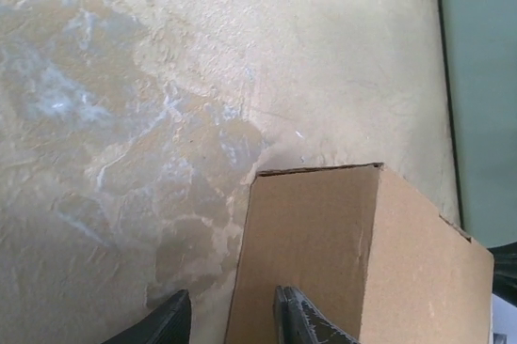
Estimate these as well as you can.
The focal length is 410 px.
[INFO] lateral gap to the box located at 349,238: right by 4.0 cm
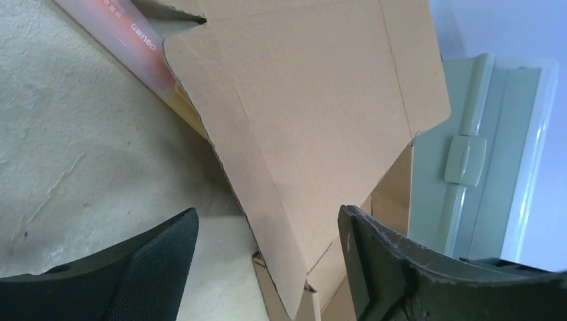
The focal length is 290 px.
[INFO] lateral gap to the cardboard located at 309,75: right by 2.6 cm
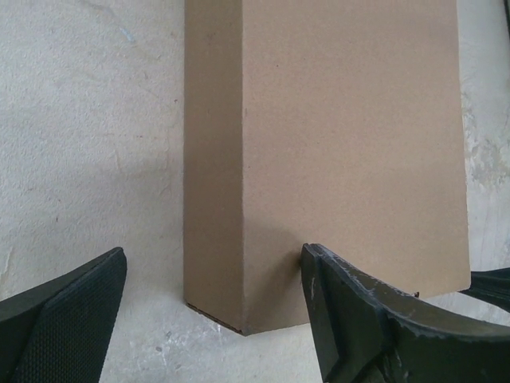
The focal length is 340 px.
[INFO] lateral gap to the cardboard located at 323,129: right by 5.1 cm
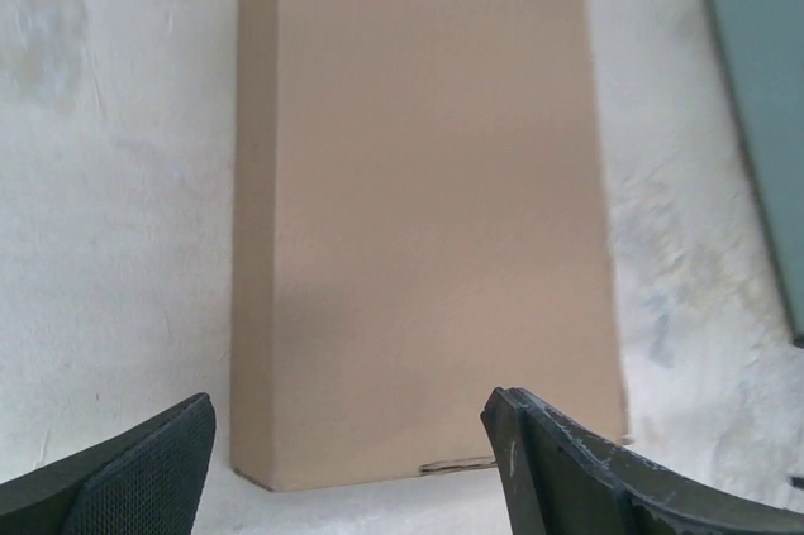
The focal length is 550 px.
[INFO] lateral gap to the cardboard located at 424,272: right by 2.3 cm
